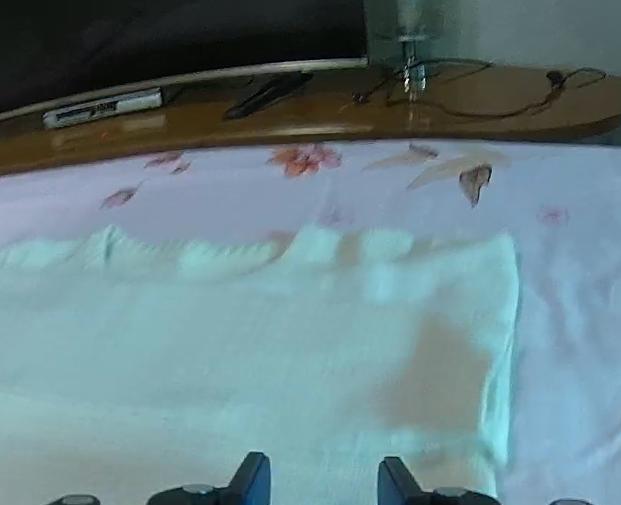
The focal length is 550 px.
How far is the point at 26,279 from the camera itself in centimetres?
36.5

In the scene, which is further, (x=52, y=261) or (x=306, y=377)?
(x=52, y=261)

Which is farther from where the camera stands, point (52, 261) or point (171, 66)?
point (171, 66)

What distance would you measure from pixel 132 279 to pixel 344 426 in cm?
18.8

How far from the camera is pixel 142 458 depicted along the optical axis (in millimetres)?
215

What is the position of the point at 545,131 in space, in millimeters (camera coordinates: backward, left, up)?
(-751, -344, 189)

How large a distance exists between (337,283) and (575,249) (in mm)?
158

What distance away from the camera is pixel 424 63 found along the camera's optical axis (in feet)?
3.37

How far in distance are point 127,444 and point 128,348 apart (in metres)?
0.07

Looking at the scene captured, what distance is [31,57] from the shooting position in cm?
97.3

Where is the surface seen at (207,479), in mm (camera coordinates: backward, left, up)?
(-203, 42, -90)

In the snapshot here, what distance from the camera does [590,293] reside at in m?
0.29

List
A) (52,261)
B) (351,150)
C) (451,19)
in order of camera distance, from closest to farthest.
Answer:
(52,261)
(351,150)
(451,19)

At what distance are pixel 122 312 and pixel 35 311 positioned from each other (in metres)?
0.07

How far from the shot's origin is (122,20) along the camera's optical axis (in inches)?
35.90

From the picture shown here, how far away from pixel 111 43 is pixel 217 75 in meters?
0.22

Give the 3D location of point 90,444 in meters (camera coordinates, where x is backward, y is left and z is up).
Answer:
(-0.224, 0.101, -0.084)

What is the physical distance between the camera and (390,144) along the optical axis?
493 millimetres

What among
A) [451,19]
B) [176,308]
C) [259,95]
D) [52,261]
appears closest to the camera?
[176,308]

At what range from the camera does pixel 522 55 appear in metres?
1.04

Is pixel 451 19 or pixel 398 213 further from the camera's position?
pixel 451 19

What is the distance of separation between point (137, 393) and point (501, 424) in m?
0.17

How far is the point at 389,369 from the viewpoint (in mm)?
244
